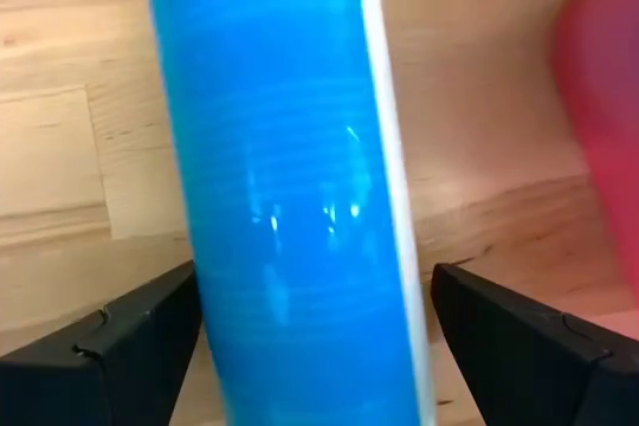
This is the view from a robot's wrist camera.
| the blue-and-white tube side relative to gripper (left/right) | left |
